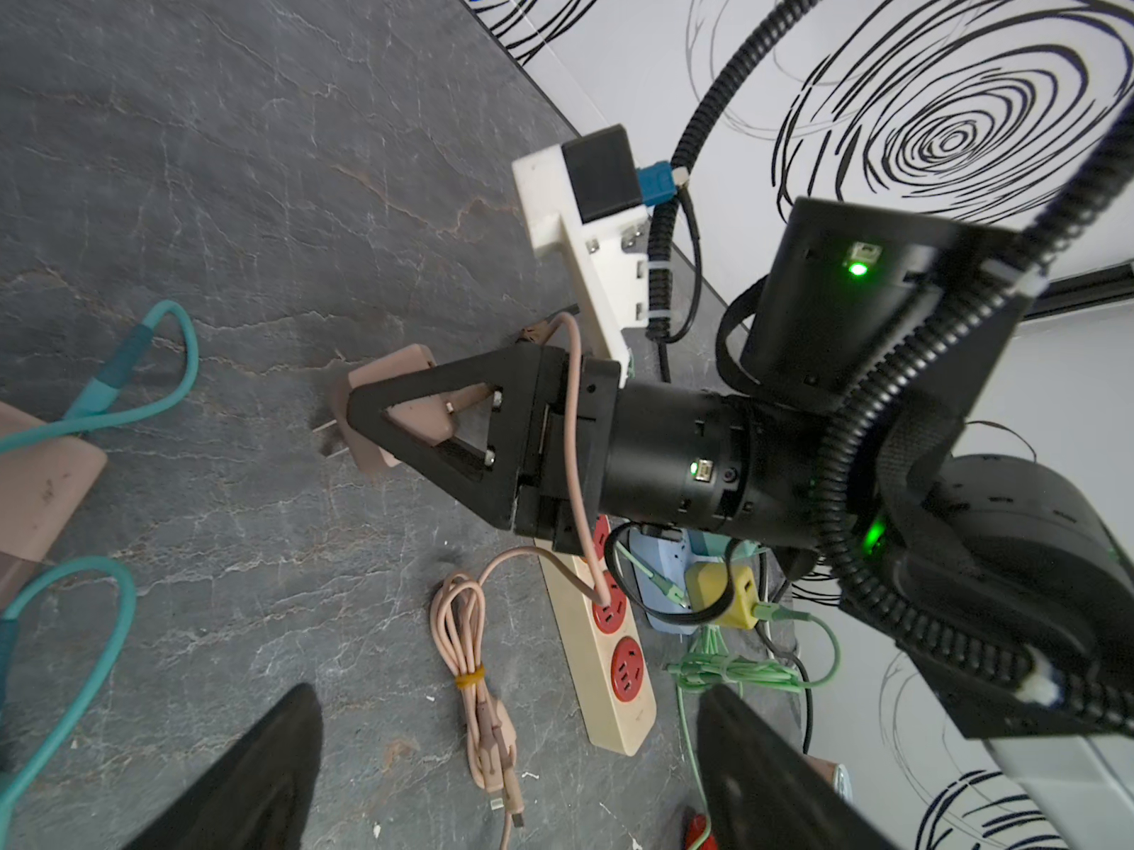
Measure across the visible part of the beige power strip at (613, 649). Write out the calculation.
True size ≈ 5.0 cm
Edge pixels: (568, 662), (639, 642)
Size in pixels = √((639 − 568)² + (662 − 642)²) = 74 px
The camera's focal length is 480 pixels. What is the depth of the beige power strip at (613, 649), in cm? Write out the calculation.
Depth = focal length × true size / size in pixels = 480 × 5.0 / 74 = 32.4 cm
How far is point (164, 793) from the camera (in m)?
0.162
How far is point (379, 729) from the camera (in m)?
0.218
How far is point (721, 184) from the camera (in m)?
0.511
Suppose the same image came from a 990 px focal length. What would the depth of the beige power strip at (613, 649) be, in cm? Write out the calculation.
Depth = focal length × true size / size in pixels = 990 × 5.0 / 74 = 66.9 cm
